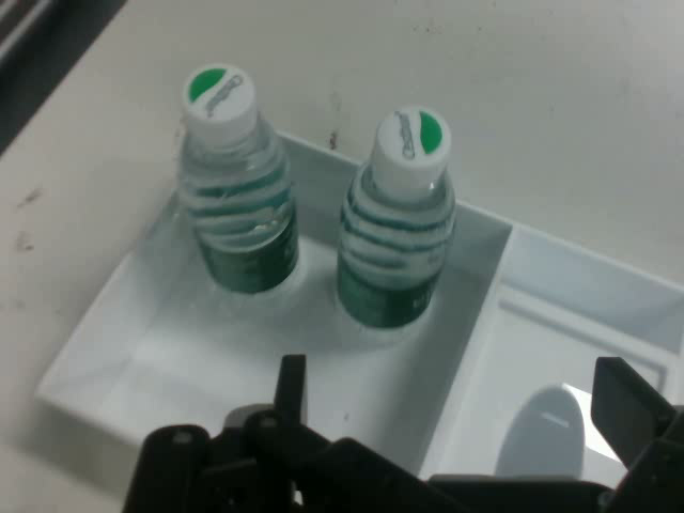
### Need depth of pixel <304, 353> from the camera. [centimetres]
About 41.0cm.

### Which is further off, pixel <666, 191> or pixel <464, 403>?
Pixel <666, 191>, by depth.

### Pixel <666, 191> to pixel <405, 84>, how far, in centimetres?
My estimate is 20.8cm.

